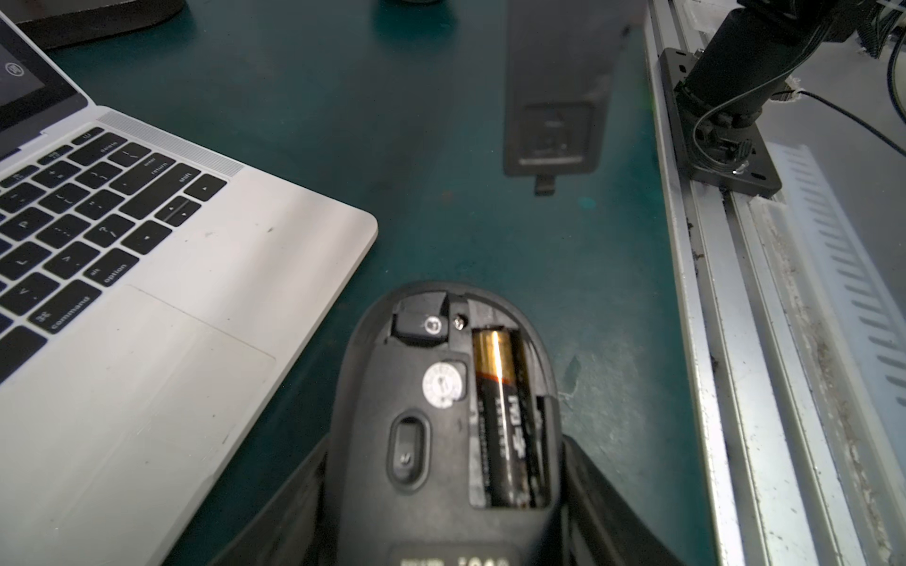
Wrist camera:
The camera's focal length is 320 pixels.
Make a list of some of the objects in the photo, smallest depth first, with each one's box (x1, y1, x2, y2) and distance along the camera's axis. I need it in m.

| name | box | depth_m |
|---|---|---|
| AA battery | [472, 329, 532, 508] | 0.070 |
| silver laptop | [0, 17, 377, 566] | 0.147 |

